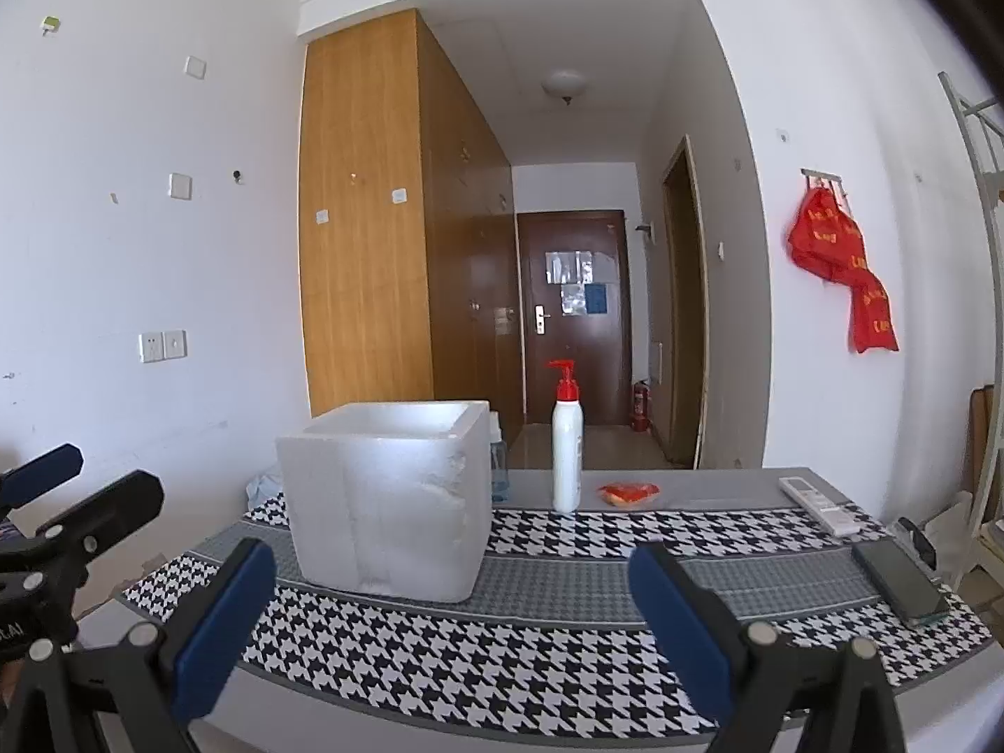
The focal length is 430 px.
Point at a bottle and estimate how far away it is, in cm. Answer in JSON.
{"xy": [566, 458], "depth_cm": 53.0}
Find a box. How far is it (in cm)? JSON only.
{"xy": [391, 500], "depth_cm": 35.7}
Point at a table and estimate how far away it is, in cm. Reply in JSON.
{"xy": [716, 496], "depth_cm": 53.0}
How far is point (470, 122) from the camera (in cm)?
218.5
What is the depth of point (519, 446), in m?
3.371
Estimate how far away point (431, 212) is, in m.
1.590
